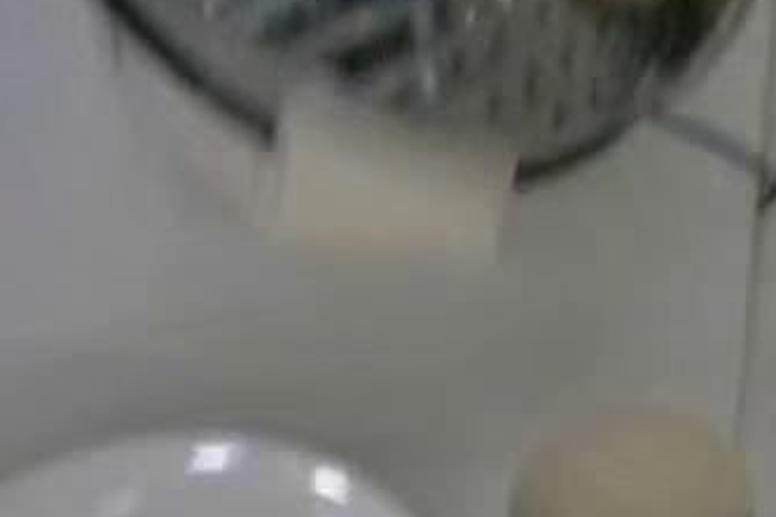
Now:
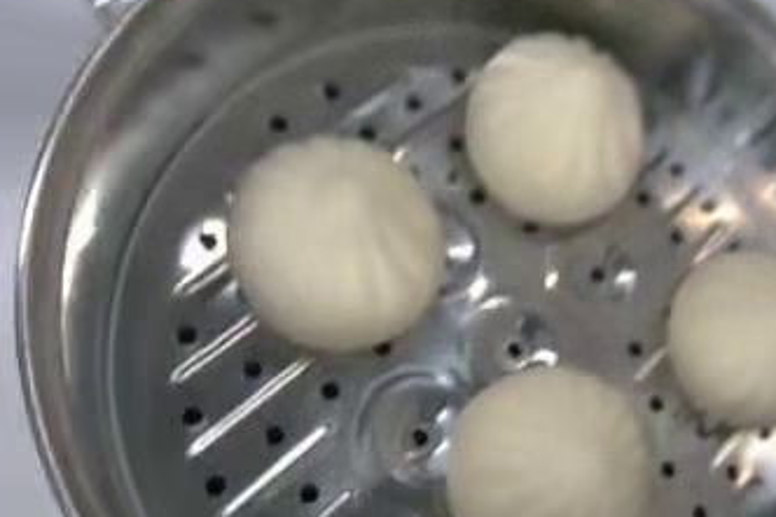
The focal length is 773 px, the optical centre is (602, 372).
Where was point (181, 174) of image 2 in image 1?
out of view
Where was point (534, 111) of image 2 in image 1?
out of view
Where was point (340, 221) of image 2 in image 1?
out of view
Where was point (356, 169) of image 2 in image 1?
out of view
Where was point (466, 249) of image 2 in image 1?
out of view
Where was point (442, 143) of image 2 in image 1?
out of view
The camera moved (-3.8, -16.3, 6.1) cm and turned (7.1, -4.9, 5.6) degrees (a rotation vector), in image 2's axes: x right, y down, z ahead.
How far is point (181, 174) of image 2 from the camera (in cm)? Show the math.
In image 1: out of view, so can't triangulate
Depth ≈ 27.2 cm
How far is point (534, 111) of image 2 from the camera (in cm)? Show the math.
In image 1: out of view, so can't triangulate
Depth ≈ 28.0 cm
